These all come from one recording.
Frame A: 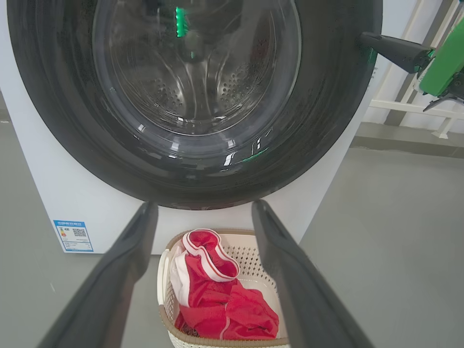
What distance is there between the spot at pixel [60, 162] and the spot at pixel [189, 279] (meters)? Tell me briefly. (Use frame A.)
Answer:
Straight line: 0.320 metres.
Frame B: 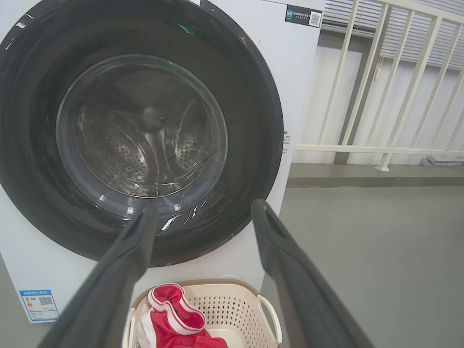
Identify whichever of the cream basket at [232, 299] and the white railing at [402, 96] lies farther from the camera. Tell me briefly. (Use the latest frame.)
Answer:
The white railing, it's more distant.
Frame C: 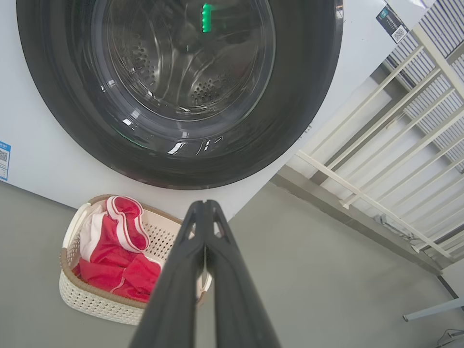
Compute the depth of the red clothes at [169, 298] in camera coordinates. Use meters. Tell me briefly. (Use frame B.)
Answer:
About 0.502 metres.
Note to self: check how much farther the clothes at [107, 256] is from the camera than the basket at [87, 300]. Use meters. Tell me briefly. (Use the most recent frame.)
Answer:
Roughly 0.088 metres farther from the camera.
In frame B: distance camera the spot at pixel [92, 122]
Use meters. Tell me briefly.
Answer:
0.409 metres or so.
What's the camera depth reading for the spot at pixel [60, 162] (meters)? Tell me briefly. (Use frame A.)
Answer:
Around 0.386 metres.
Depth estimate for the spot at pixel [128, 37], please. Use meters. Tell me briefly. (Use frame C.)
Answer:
About 0.395 metres.
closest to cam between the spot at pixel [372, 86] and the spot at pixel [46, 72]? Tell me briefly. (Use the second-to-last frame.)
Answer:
The spot at pixel [46, 72] is closer.
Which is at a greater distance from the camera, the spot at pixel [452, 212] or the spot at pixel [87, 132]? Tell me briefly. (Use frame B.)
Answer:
Farther: the spot at pixel [452, 212]
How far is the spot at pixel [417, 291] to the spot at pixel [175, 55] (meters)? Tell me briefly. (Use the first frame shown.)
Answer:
It comes to 0.806 metres.
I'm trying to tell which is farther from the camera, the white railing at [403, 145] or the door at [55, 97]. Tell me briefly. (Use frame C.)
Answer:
The white railing is further.
